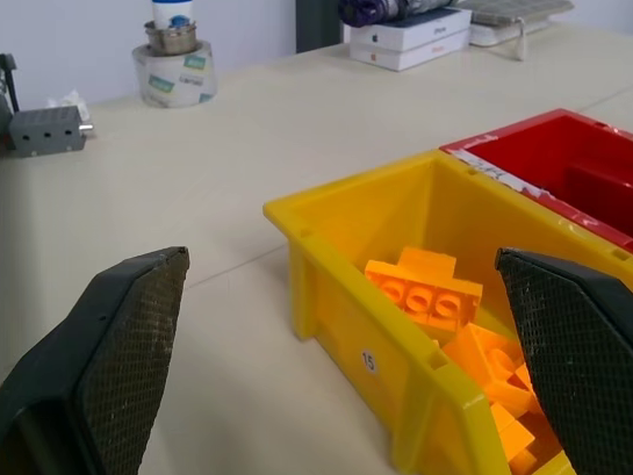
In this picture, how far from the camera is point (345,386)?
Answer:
The distance from the camera to point (345,386) comes out to 24.0 cm.
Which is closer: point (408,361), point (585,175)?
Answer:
The nearer to the camera, of point (408,361) and point (585,175), is point (408,361).
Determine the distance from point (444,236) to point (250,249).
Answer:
The distance of point (444,236) from point (250,249) is about 13.5 cm.
